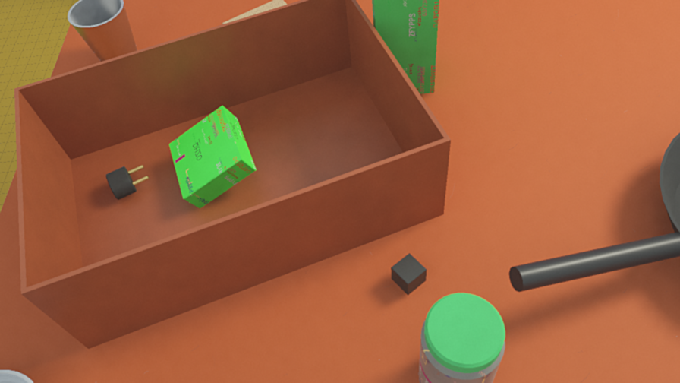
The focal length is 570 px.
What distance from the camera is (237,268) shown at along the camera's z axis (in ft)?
1.771

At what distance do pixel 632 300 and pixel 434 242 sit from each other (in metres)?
0.190

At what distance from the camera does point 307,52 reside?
70.5 centimetres

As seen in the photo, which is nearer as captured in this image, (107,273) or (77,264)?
(107,273)

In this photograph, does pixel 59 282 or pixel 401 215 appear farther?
pixel 401 215

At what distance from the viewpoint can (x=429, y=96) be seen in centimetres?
70.8

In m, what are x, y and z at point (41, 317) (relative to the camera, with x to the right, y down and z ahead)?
(-0.303, 0.127, 0.576)

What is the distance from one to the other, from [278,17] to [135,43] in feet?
0.874

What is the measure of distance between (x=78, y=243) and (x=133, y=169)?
4.04 inches

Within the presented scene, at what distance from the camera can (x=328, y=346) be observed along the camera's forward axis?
530mm

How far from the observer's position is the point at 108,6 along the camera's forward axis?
78.1 cm

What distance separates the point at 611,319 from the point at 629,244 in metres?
0.072

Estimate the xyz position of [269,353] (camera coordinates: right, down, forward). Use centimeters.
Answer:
(-6.6, 15.1, 53.1)

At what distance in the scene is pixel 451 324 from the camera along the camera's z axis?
414 millimetres

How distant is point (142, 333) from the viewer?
0.556 metres

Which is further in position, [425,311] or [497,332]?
[425,311]

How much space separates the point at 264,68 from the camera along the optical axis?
2.295 feet
